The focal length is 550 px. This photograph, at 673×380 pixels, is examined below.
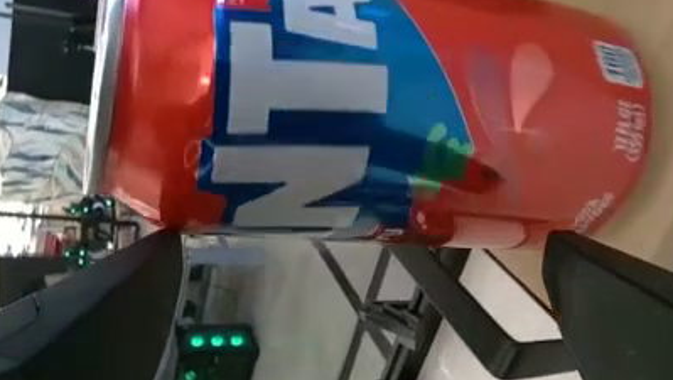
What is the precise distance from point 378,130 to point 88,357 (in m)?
0.064

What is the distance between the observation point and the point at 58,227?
13.561ft

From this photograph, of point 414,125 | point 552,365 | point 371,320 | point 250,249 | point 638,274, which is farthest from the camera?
point 250,249

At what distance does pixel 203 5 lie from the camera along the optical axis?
95 mm

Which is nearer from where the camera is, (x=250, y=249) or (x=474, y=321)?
(x=474, y=321)

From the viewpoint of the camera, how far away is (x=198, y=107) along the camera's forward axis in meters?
0.095

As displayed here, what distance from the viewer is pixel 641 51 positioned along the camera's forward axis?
0.138 m

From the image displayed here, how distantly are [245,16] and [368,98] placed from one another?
28 mm

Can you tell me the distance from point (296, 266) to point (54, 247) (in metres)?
2.230

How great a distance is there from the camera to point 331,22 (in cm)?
10.4

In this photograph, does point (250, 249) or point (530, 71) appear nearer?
point (530, 71)

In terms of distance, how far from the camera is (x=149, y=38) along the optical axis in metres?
0.092

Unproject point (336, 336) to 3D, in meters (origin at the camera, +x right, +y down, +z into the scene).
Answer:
(-0.005, 0.669, 2.538)

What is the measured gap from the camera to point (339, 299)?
8.322ft

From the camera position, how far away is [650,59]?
0.446ft

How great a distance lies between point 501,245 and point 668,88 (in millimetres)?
53

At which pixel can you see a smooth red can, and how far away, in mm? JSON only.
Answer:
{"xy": [361, 93], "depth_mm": 105}

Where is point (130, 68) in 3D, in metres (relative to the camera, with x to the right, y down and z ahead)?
(-0.036, -0.021, 0.092)
